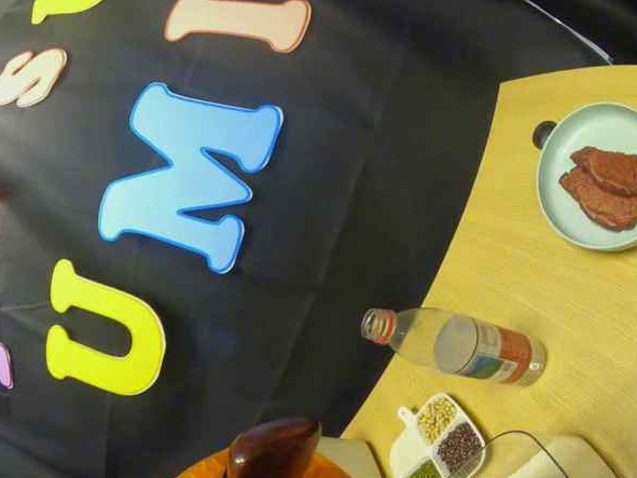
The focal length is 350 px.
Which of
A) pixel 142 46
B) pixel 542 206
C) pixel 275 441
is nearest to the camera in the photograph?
pixel 275 441

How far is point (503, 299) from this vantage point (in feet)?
1.35

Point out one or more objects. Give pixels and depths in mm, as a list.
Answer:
- spoon (268, 459): 75 mm
- plastic bottle (459, 343): 304 mm
- three-part bean dish (439, 438): 432 mm

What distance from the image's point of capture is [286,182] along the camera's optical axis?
1.954 feet

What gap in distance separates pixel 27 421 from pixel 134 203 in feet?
2.52

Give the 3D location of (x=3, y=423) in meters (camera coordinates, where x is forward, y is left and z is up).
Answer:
(0.539, 0.887, -0.560)

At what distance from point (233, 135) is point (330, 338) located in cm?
45.8

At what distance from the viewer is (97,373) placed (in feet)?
1.96

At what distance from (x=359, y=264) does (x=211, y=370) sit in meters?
0.38

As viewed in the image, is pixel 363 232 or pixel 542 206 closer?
pixel 542 206

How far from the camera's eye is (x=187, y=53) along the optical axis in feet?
1.81

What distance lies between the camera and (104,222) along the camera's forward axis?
1.892 ft

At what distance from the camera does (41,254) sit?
0.57 meters

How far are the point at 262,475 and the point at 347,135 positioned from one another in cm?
59.0

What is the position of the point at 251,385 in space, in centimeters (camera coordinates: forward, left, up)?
(63.4, 12.9, -33.4)

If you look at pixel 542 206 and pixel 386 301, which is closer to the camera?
pixel 542 206

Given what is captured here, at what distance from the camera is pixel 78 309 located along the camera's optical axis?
0.59 metres

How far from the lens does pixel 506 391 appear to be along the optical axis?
36.9 cm
